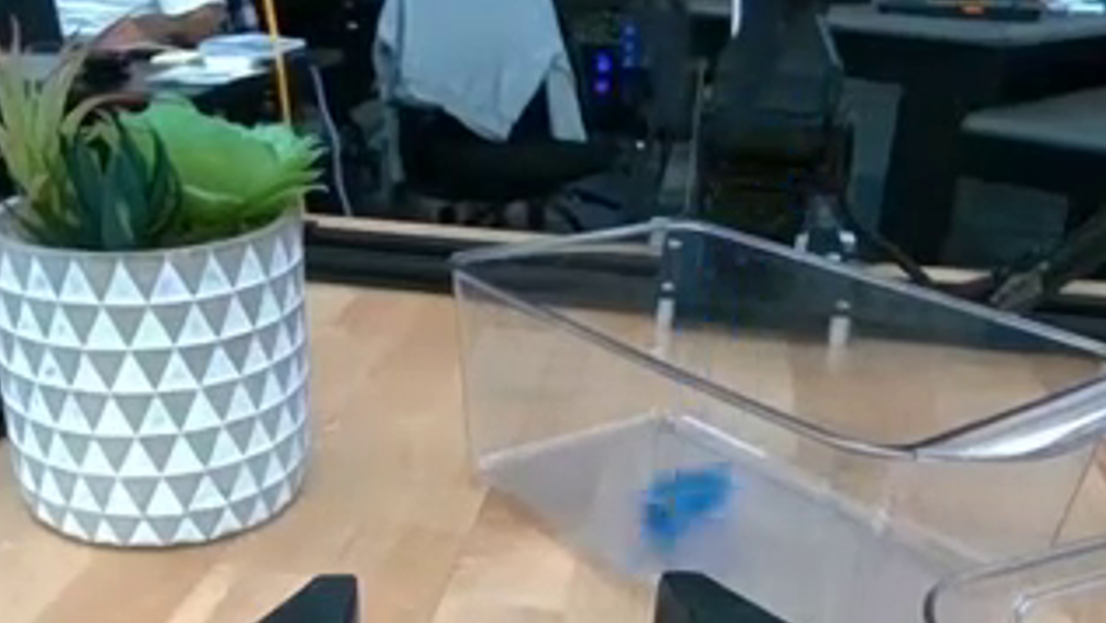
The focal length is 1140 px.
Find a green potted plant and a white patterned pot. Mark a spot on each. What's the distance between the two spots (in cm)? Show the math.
Green potted plant: at (141, 239), depth ≈ 42.4 cm
White patterned pot: at (152, 344), depth ≈ 42.7 cm
Gap across the image ≈ 3.9 cm
Depth gap = 42.7 − 42.4 = 0.3 cm
Distance = √(gap across the image² + depth gap²) = √(3.9² + 0.3²) = 3.9 cm
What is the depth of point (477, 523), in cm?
49.1
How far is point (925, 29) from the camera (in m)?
1.113
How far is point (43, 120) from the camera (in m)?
0.422
